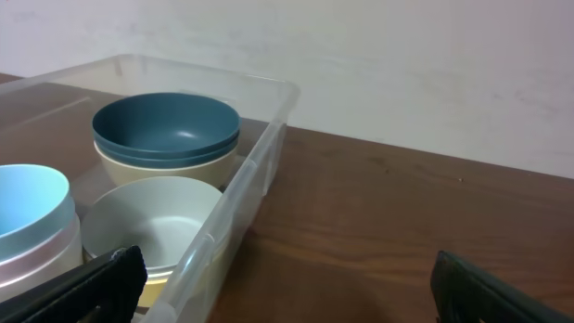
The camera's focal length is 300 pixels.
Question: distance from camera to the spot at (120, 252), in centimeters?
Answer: 9 centimeters

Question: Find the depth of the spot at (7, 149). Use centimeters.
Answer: 29 centimeters

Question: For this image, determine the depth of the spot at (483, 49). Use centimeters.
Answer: 50 centimeters

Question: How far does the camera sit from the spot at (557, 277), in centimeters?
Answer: 34 centimeters

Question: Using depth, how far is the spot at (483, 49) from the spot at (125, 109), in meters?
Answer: 0.55 meters

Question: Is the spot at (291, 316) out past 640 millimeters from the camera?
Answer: nope

